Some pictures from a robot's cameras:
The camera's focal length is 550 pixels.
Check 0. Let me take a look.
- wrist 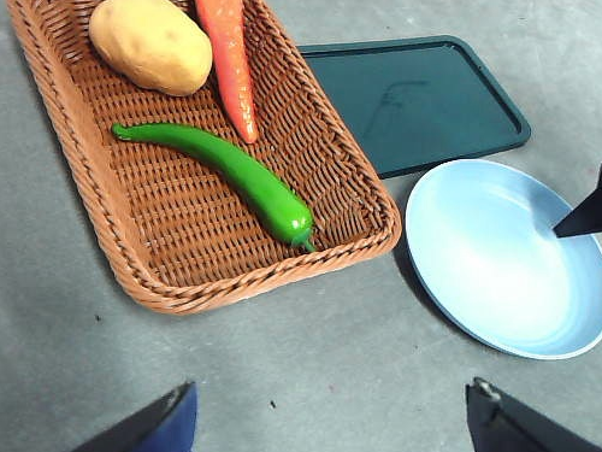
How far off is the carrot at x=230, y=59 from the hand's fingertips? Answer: About 14.7 in.
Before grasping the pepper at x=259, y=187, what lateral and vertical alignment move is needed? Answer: Left: 2.1 in / up: 0.1 in.
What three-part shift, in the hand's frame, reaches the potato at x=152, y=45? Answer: Left: 5.1 in / up: 3.8 in / forward: 12.5 in.
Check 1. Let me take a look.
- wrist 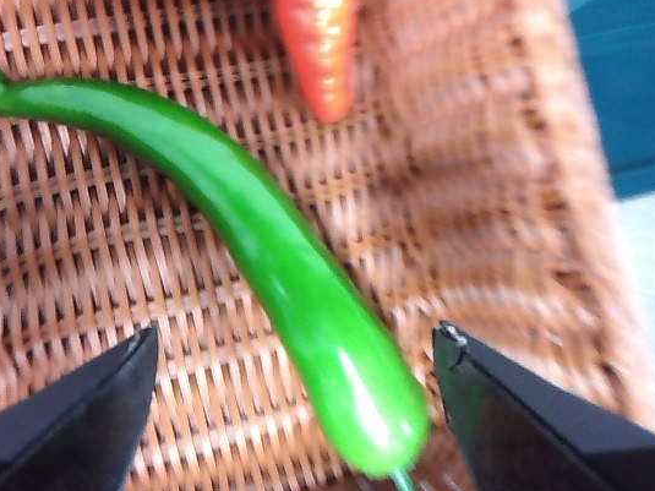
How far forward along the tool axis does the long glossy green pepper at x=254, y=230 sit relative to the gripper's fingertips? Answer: About 1.4 in.
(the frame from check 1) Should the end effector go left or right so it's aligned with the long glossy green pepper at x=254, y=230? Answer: Left.
